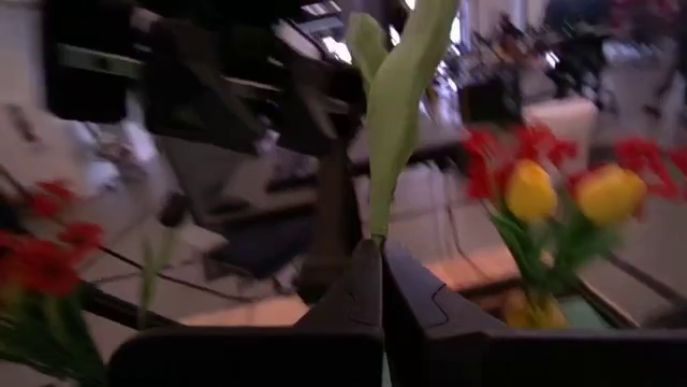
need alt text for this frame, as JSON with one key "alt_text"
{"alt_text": "Wrist camera view of a black gripper holding a green stem, with red and yellow flowers on either side and a blurry indoor workspace behind"}

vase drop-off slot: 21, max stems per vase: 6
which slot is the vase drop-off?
slot 21

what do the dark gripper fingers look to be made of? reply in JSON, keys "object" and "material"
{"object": "gripper fingers", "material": "black plastic, by the look of it"}

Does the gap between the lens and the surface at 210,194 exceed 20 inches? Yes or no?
yes

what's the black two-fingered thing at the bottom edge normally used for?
It's a gripper, used for grasping and holding objects.

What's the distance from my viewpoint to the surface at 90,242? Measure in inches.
11.6 inches

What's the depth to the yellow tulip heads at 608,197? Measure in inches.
10.4 inches

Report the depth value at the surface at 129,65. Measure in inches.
7.1 inches

